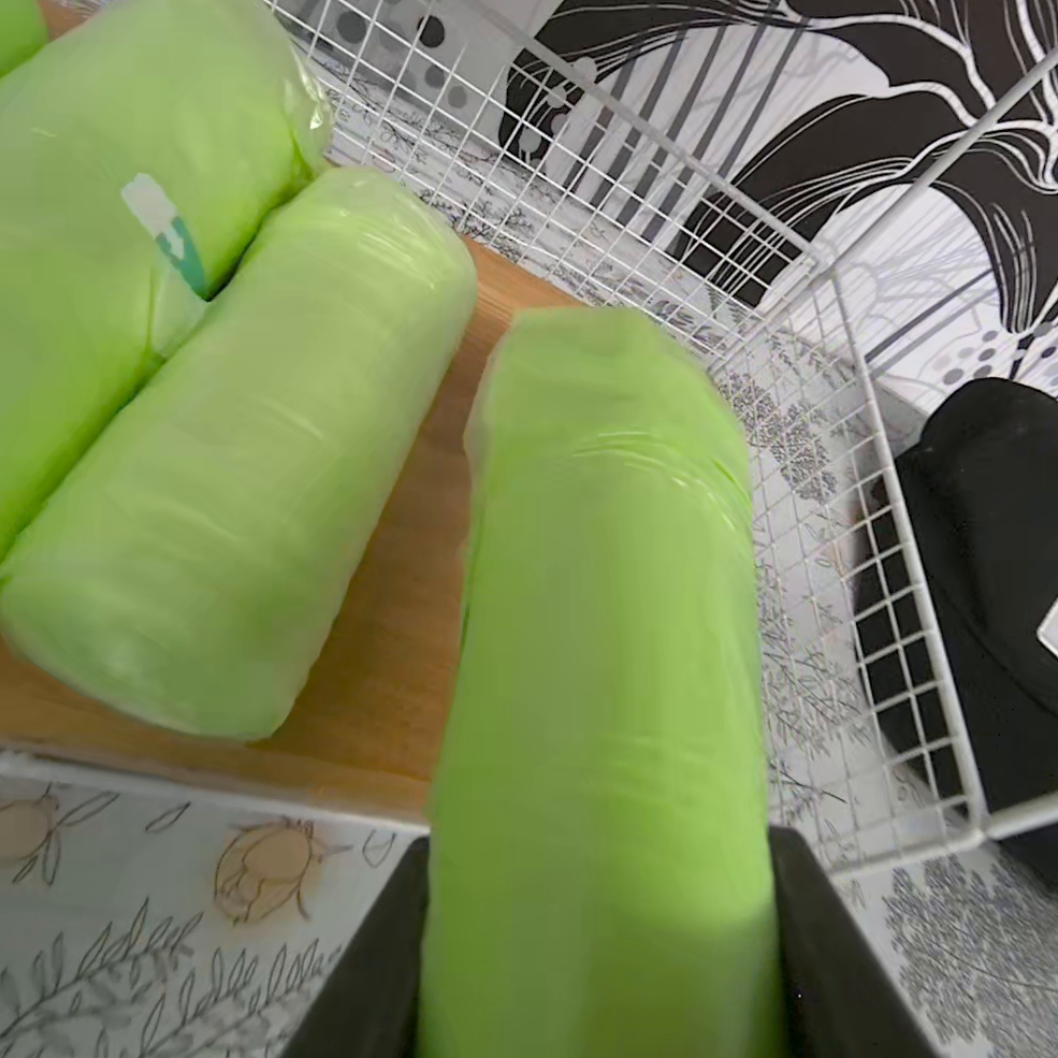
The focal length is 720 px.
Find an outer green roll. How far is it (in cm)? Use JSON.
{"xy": [176, 575], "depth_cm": 11.6}
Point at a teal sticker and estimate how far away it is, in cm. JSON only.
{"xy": [147, 199], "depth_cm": 14.2}
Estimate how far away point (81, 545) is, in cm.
11.2
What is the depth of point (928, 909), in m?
0.26
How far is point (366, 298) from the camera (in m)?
0.17
